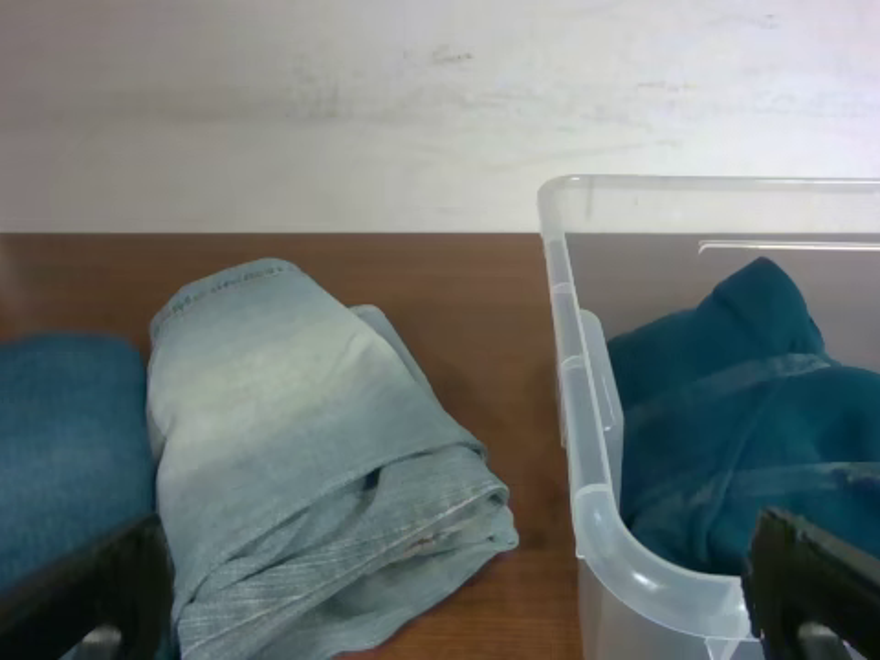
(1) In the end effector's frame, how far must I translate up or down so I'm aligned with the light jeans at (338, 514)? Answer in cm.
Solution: Shift 11 cm down.
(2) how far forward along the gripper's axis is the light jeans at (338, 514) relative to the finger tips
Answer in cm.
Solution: Around 13 cm to go.
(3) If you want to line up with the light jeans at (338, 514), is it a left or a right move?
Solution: The light jeans at (338, 514)? left.
